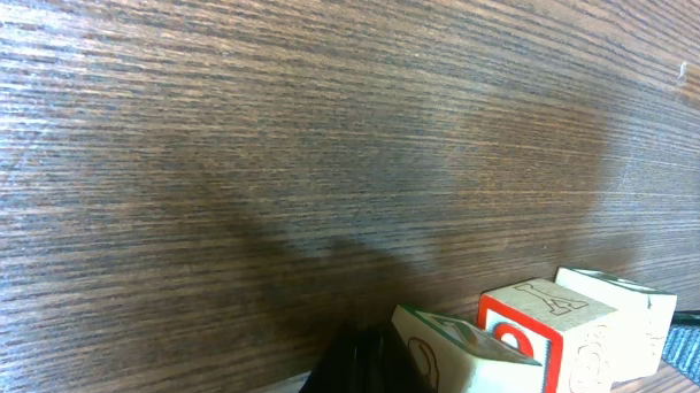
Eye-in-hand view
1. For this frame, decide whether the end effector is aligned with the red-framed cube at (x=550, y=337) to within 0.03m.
No
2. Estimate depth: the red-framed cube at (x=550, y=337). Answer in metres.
That's 0.100m.
